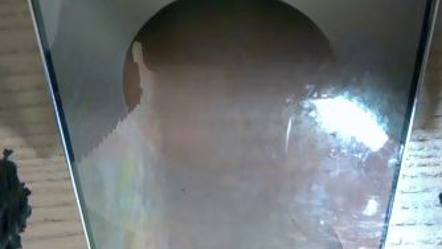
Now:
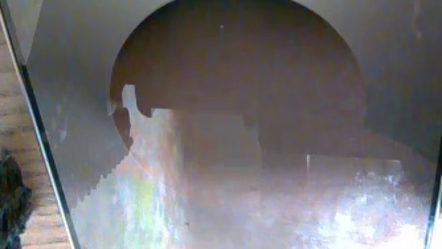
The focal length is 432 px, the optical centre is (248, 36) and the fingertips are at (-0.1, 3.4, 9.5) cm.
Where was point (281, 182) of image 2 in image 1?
[266, 156]
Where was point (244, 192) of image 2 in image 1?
[234, 163]
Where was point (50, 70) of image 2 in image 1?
[70, 55]
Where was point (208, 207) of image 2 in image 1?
[200, 176]
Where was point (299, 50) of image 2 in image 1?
[287, 46]
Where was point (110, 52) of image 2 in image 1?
[124, 41]
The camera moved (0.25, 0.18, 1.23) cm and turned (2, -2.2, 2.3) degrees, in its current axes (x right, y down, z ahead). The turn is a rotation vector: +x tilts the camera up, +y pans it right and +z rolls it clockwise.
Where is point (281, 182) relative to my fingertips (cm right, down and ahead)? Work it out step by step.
Match in image 1: (266, 156)
Lens distortion: small
Without the rotation = (266, 156) rotated by (-2, 2.2, -2.3) degrees = (288, 172)
Disparity in y = 172 - 182 = -10 px
Pixels from centre = 172 - 36 = 136 px
Depth = (focal length × move down - pixels from centre × move ahead) / disparity = (432 × 0.18 - 136 × 1.23) / (-10) = (77.76 - 167.28) / (-10) = -89.52 / (-10) = 9.0 cm
Right of the camera = (x - centre x) × depth / focal length = (281 - 248) × 9.0 / 432 = 0.7 cm
Down from the camera = (y - centre y) × depth / focal length = (182 - 36) × 9.0 / 432 = 3.0 cm
Offset = (right, down, depth) - fingertips = (0.7, 3.0, 9.0) - (-0.1, 3.4, 9.5) = (0.8, -0.4, -0.5) cm
Between the fingers? yes
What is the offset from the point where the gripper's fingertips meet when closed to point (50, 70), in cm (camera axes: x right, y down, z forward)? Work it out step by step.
Match in image 1: (70, 55)
Lens distortion: small
Without the rotation = (70, 55) rotated by (-2, 2.2, -2.3) degrees = (90, 76)
Disparity in x = 90 - 50 = 40 px
Pixels from centre = 90 - 248 = -158 px
Depth = (focal length × move right - pixels from centre × move ahead) / disparity = (432 × 0.25 - (-158) × 1.23) / 40 = (108 - (-194.34)) / 40 = 302.34 / 40 = 7.6 cm
Right of the camera = (x - centre x) × depth / focal length = (50 - 248) × 7.6 / 432 = -3.5 cm
Down from the camera = (y - centre y) × depth / focal length = (70 - 36) × 7.6 / 432 = 0.6 cm
Offset = (right, down, depth) - fingertips = (-3.5, 0.6, 7.6) - (-0.1, 3.4, 9.5) = (-3.4, -2.8, -1.9) cm
Between the fingers? no
